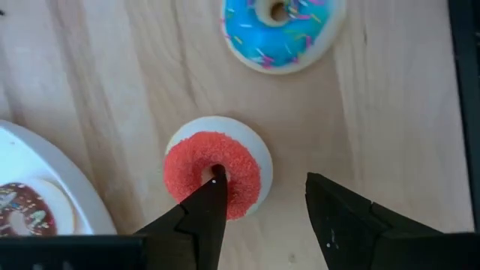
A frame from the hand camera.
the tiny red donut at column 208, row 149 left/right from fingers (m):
0.025 left
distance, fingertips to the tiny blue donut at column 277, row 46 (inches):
2.3
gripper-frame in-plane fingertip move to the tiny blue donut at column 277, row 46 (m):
0.004 right, 0.057 up
